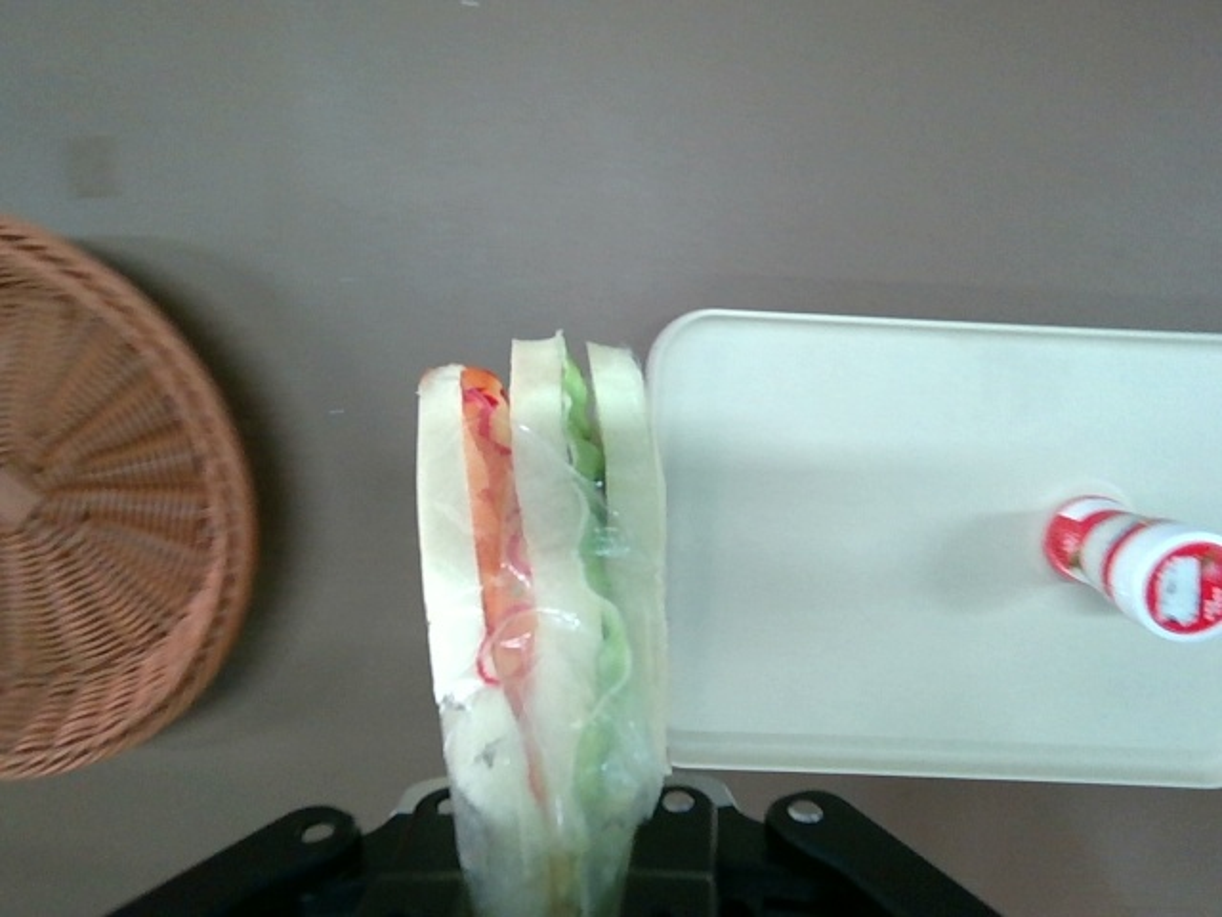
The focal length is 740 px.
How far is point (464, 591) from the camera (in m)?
0.10
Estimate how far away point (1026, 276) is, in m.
0.39
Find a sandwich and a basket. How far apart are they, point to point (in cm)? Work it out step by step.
Sandwich: at (545, 633), depth ≈ 9.8 cm
Basket: at (105, 518), depth ≈ 40.5 cm
Difference in the image plane ≈ 27.2 cm
Depth difference = 40.5 - 9.8 = 30.7 cm
Distance = √(difference in the image plane² + depth difference²) = √(27.2² + 30.7²) = 41.0 cm
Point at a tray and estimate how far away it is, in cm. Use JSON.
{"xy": [860, 537], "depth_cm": 41.9}
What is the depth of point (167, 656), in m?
0.40
